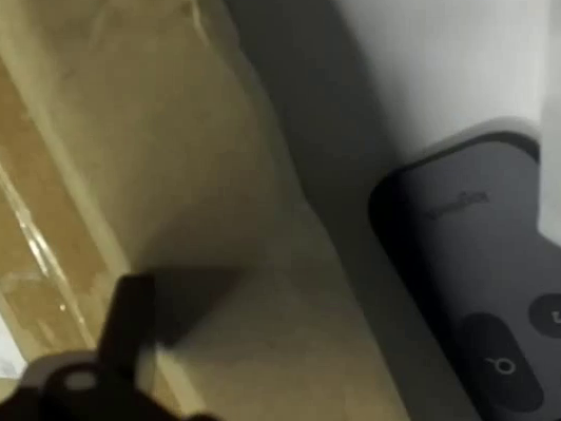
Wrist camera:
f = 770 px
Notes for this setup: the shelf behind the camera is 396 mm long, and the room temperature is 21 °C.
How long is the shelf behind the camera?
396 mm
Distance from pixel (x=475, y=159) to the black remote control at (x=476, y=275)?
3.2 cm
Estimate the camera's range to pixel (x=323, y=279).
16.7 cm
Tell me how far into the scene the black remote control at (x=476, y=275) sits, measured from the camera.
20.5 cm
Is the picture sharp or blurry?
Somewhat blurry
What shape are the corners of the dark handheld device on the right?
Rounded
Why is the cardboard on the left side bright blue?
It isn't blue; the cardboard on the left is brown.
